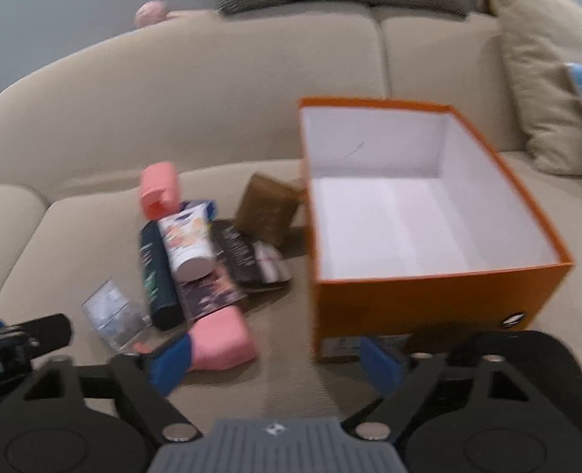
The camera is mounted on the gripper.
What distance is the surface at x=505, y=282 from the camera at? Tell me briefly. Roughly 0.206 m.
What's the camera's distance to the surface at x=98, y=19? Tell me briefly. Close to 0.599 m.
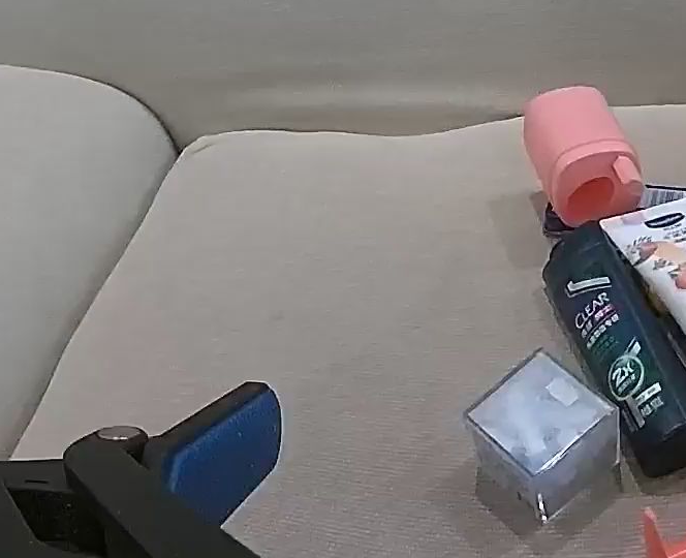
What distance is the surface at x=554, y=11 from the camera at? Tell me briefly. Roughly 0.557 m.
What's the camera's distance to the surface at x=588, y=550? Tell me briefly. Close to 0.295 m.
